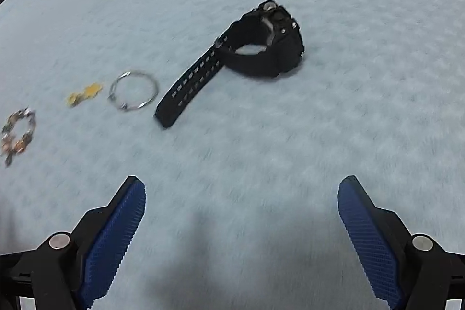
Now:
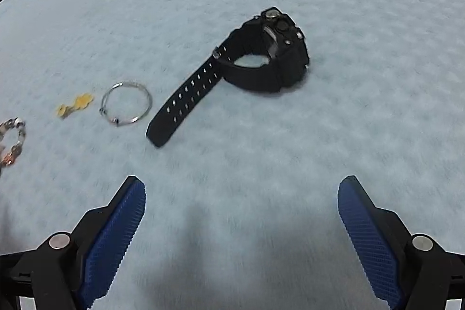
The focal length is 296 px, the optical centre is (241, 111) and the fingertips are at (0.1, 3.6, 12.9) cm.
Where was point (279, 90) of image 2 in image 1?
[276, 75]
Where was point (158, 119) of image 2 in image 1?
[164, 104]
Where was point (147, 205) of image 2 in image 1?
[151, 192]
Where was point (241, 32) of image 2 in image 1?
[241, 24]
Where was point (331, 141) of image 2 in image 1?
[324, 120]
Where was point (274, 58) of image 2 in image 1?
[271, 46]
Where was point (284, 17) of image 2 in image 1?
[280, 9]
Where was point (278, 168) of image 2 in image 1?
[276, 144]
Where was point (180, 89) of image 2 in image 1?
[184, 76]
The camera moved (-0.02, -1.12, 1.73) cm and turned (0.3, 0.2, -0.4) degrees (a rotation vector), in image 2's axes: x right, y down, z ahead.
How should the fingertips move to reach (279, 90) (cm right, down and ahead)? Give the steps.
Match in image 1: (276, 75)
Lens distortion: too large to triangulate
Depth by eye: about 21.0 cm
Right of the camera = (x - centre x) * depth / focal length = (279 - 241) * 21.0 / 296 = 2.7 cm
Down from the camera = (y - centre y) * depth / focal length = (90 - 111) * 21.0 / 296 = -1.5 cm
Offset = (right, down, depth) - fingertips = (2.7, -1.5, 21.0) - (0.1, 3.6, 12.9) = (2.6, -5.1, 8.1) cm
Between the fingers? no
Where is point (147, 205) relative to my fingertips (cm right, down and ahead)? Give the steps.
Match in image 1: (151, 192)
Lens distortion: too large to triangulate
Depth by eye: about 17.5 cm
Right of the camera: about -6.0 cm
Down from the camera: about 6.0 cm
Offset = (right, down, depth) - fingertips = (-6.0, 6.0, 17.5) - (0.1, 3.6, 12.9) = (-6.1, 2.4, 4.6) cm
Between the fingers? no
